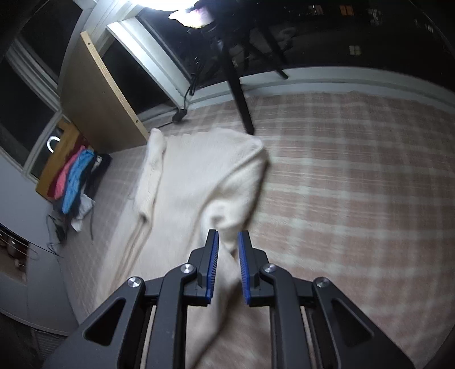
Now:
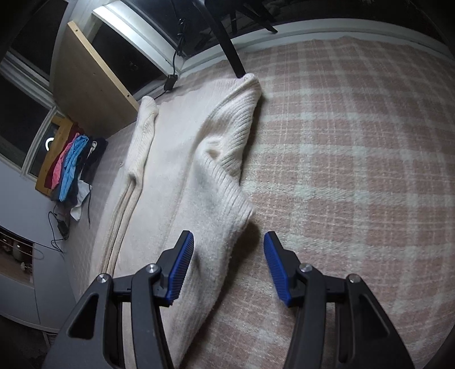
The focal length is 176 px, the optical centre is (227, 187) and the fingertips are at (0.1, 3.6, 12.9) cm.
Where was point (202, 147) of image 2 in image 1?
[209, 210]
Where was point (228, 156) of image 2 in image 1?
[232, 227]
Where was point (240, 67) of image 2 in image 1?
[248, 119]
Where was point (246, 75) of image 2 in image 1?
[254, 140]
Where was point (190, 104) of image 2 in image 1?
[199, 148]
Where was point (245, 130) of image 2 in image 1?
[249, 202]
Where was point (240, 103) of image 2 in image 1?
[247, 175]
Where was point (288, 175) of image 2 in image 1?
[279, 245]
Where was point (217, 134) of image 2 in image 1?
[225, 201]
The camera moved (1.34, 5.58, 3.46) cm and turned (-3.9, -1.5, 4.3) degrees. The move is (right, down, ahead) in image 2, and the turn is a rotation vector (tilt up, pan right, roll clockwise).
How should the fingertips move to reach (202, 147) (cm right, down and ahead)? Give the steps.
Same point in image 1: (209, 210)
Lens distortion: small
Corrected for the turn = (209, 210) rotated by (3.9, 1.5, -4.3) degrees = (215, 199)
Shift in y = 199 - 147 = 52 px
Pixels from centre = 199 - 187 = 12 px
Depth = (focal length * move down - pixels from centre * move ahead) / shift = (176 * 5.58 - 12 * 3.46) / 52 = (982.08 - 41.52) / 52 = 940.56 / 52 = 18.1 cm
Right of the camera: about -2.7 cm
Down from the camera: about -4.3 cm
Offset = (right, down, depth) - fingertips = (-2.7, -4.3, 18.1) - (0.1, 3.6, 12.9) = (-2.8, -7.9, 5.2) cm
Is that point where the fingertips would close? no
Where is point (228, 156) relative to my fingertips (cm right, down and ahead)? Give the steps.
Same point in image 1: (232, 227)
Lens distortion: small
Corrected for the turn = (232, 227) rotated by (3.9, 1.5, -4.3) degrees = (239, 214)
Shift in y = 214 - 156 = 58 px
Pixels from centre = 214 - 187 = 27 px
Depth = (focal length * move down - pixels from centre * move ahead) / shift = (176 * 5.58 - 27 * 3.46) / 58 = (982.08 - 93.42) / 58 = 888.66 / 58 = 15.3 cm
Right of the camera = (x - centre x) * depth / focal length = (228 - 227) * 15.3 / 176 = 0.1 cm
Down from the camera = (y - centre y) * depth / focal length = (156 - 187) * 15.3 / 176 = -2.7 cm
Offset = (right, down, depth) - fingertips = (0.1, -2.7, 15.3) - (0.1, 3.6, 12.9) = (0.0, -6.3, 2.4) cm
Is that point where the fingertips would close? no
